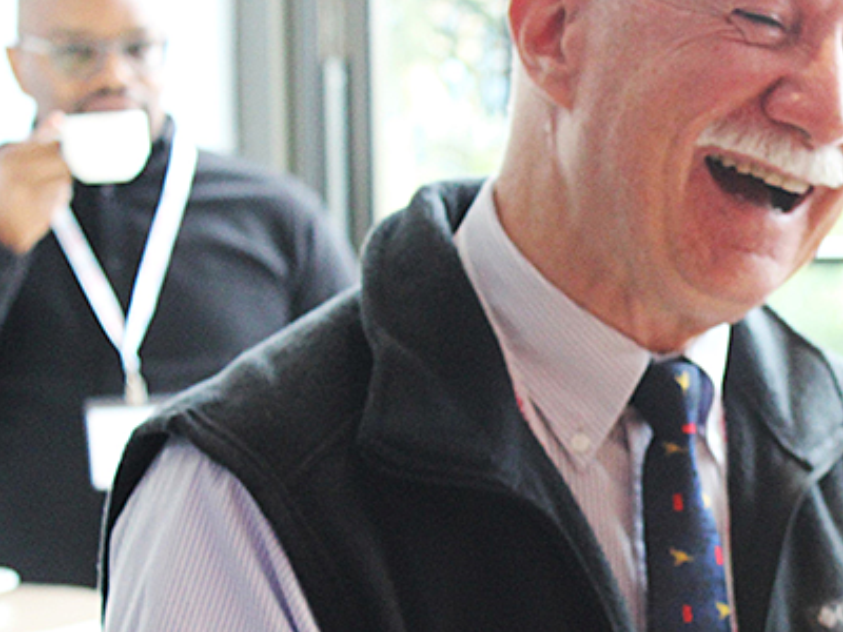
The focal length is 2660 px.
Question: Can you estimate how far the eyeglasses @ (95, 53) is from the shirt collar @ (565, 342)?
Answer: Around 4 feet, point to point.

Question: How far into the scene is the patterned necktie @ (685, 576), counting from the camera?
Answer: Its depth is about 5 feet.

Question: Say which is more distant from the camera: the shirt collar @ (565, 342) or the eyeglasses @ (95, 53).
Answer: The more distant is the eyeglasses.

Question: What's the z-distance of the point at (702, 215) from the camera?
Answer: It's about 5 feet away.

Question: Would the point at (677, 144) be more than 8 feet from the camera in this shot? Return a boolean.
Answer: False

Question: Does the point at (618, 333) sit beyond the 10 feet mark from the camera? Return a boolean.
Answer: False

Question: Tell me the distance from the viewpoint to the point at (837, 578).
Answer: Somewhere near 5 feet.

